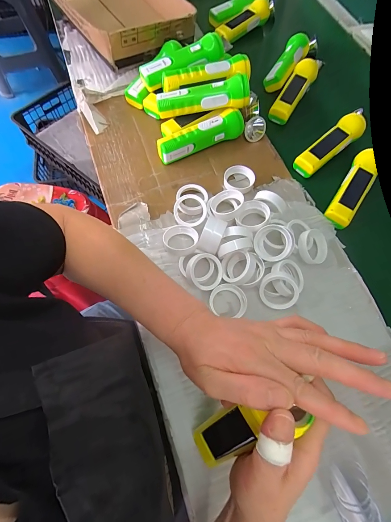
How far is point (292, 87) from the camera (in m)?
0.507
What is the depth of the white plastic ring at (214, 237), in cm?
38.4
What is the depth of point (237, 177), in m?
0.456
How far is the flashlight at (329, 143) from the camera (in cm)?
47.4
